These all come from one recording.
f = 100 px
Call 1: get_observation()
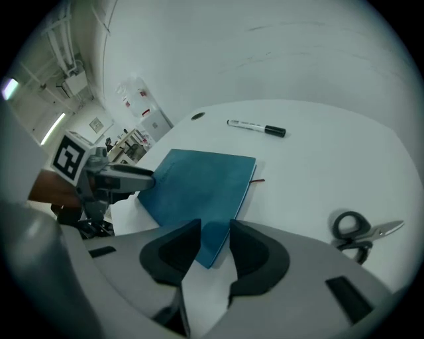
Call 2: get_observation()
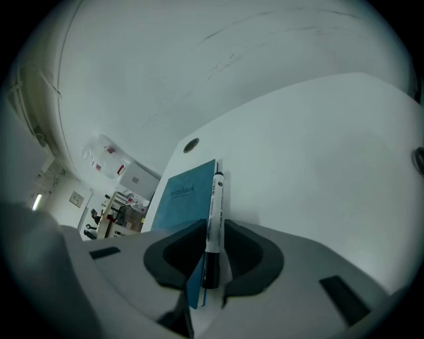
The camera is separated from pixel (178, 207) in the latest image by 0.163 metres.
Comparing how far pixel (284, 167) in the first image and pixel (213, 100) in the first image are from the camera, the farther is pixel (213, 100) in the first image.
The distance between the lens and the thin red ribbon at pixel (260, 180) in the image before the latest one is 0.134 metres.
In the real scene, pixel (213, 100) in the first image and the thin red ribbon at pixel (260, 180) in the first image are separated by 0.691 metres, point to point.
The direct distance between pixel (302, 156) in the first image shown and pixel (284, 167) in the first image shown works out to 0.042 metres.
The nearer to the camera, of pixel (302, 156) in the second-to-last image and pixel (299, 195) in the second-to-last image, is pixel (299, 195) in the second-to-last image.
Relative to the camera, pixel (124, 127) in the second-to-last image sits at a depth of 2.812 metres.
